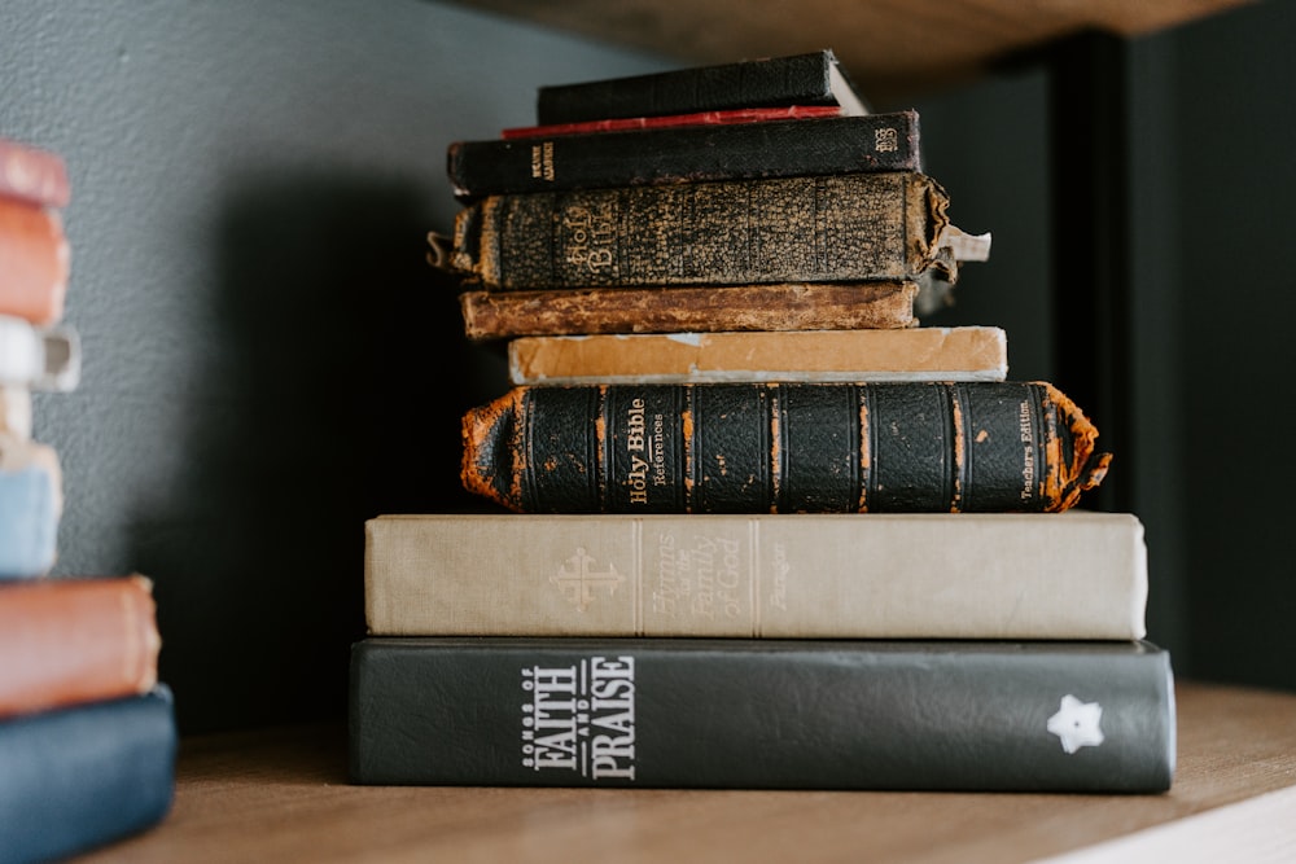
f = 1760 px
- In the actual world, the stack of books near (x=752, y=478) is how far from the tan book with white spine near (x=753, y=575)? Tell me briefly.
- It's about 31 millimetres.
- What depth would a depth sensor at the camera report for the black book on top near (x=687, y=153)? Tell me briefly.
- The black book on top near (x=687, y=153) sits about 537 millimetres away.
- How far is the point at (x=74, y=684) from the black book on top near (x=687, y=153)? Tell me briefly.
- About 237 millimetres, straight-line.
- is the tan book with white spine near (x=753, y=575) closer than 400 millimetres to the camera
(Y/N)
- N
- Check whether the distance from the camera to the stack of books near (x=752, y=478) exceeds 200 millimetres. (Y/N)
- Y
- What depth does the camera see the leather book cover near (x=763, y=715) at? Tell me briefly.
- Roughly 484 millimetres.
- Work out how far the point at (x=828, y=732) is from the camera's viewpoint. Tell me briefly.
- 483 millimetres from the camera.
